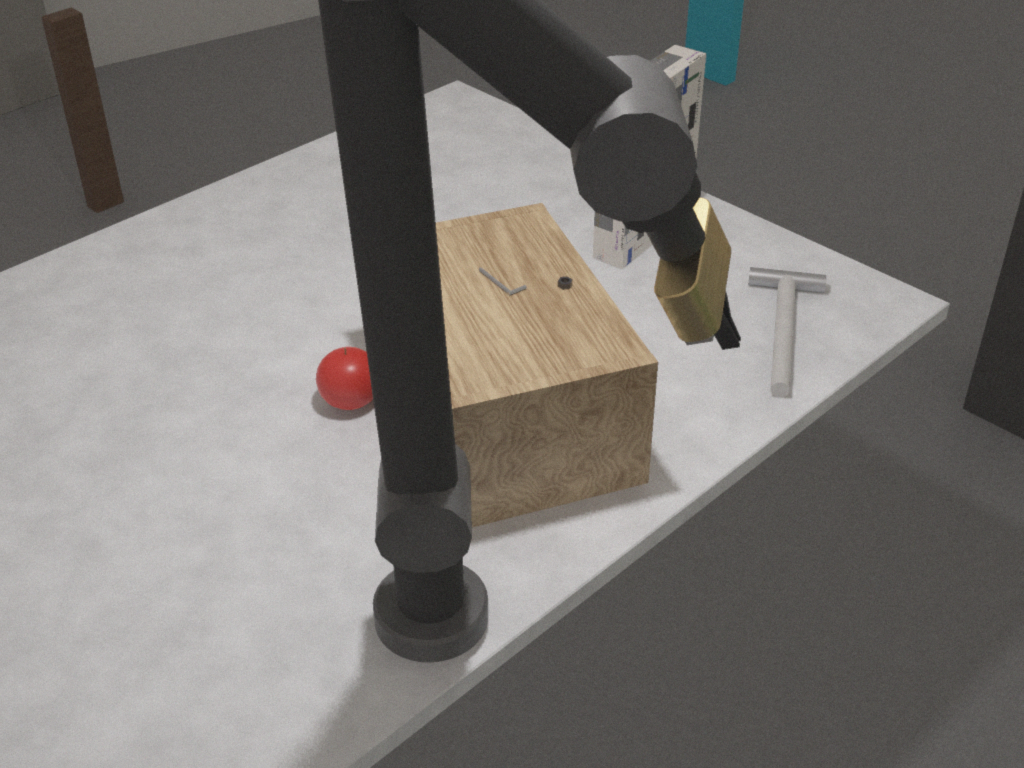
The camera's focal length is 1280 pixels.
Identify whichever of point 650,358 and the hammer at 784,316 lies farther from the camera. The hammer at 784,316
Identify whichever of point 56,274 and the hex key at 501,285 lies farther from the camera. Point 56,274
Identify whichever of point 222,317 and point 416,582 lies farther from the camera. Point 222,317
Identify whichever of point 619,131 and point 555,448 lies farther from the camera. Point 555,448
